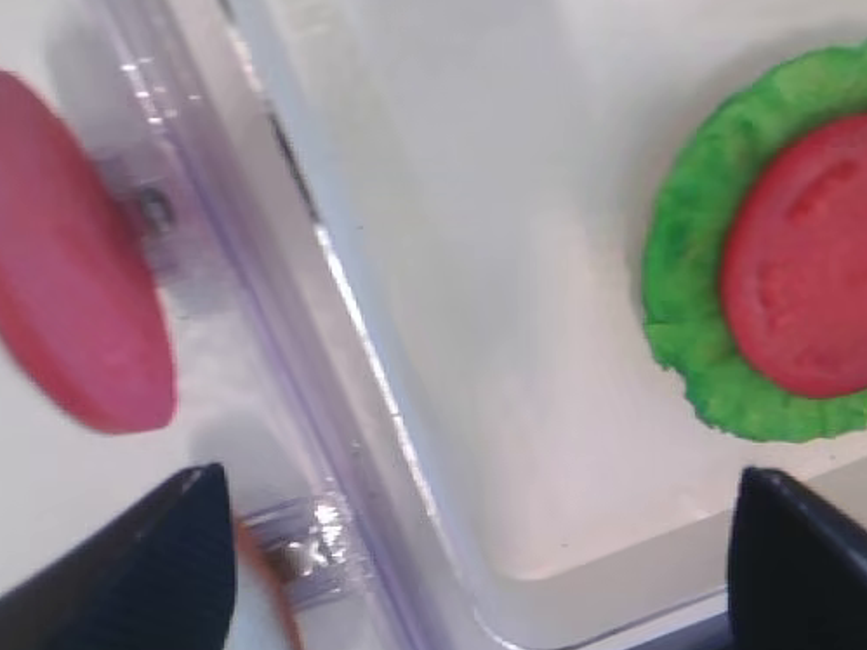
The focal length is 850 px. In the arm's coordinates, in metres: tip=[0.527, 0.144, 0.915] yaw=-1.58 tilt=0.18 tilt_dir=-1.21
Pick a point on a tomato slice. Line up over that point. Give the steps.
Tomato slice: pixel (859, 247)
Spot straight below the gripper: (400, 262)
Gap right in the picture: about 0.125 m
Gap up in the picture: about 0.005 m
Picture right, in the arm's axes = (cos(yaw), sin(yaw)) = (cos(-1.58), sin(-1.58)) = (-0.009, -1.000)
Picture up, in the arm's axes = (-sin(yaw), cos(yaw)) = (1.000, -0.009)
Move = gap right * picture right + gap up * picture up = 0.125 * (-0.009, -1.000) + 0.005 * (1.000, -0.009) = (0.004, -0.125) m
Target = tip + move = (0.527, 0.144) + (0.004, -0.125) = (0.531, 0.019) m
Distance to move = sqrt(0.004^2 + (-0.125)^2) = 0.125 m
Lined up before the move (within 0.02 m)? 0.125 >= 0.02, so no
